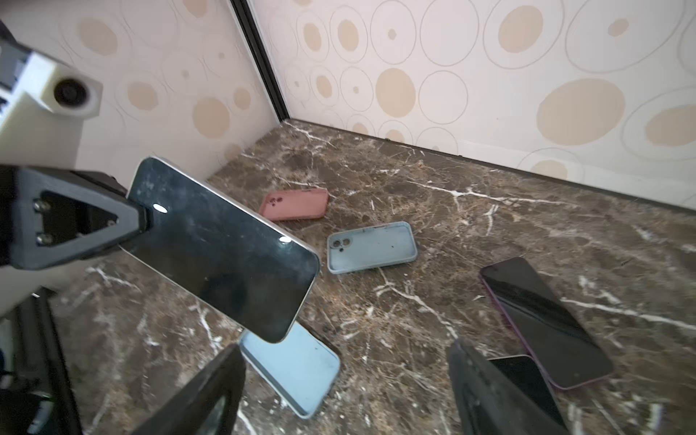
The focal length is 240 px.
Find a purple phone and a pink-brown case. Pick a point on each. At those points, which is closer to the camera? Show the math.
Purple phone: pixel (542, 316), depth ≈ 29.8 cm
Pink-brown case: pixel (295, 203), depth ≈ 53.2 cm
Compare the depths: 29.8 < 53.2
Closer to the camera: purple phone
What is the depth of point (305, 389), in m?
0.31
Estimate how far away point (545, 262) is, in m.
0.35
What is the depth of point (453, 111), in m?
0.51
